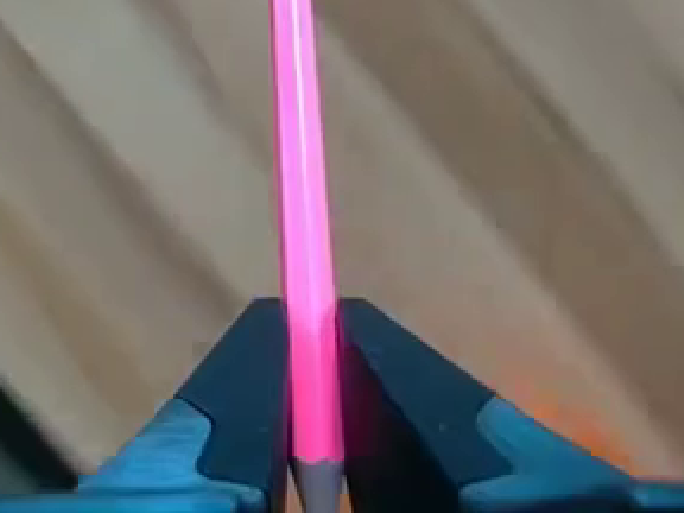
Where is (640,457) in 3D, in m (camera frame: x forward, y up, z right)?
(0.305, -0.073, 0.108)

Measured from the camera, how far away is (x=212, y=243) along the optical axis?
0.914 ft

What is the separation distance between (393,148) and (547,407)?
0.367 ft

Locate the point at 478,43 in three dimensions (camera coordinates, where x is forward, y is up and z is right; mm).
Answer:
(269, 74, 46)

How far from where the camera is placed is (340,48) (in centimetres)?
26.6

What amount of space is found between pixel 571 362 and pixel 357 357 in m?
0.22

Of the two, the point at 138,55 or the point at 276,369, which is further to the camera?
the point at 138,55

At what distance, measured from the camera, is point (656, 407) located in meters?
0.30

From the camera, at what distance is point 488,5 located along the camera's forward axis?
266 millimetres

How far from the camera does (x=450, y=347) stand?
29.2 cm

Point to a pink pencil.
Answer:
[288,129]

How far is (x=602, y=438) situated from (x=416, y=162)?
0.406 feet

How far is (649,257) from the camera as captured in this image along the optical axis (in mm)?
289

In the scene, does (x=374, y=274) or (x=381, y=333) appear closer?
(x=381, y=333)

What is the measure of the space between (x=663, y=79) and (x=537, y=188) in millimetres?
56

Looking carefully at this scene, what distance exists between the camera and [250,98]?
0.880 feet

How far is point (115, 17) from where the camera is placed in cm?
25.9

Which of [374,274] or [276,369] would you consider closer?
[276,369]
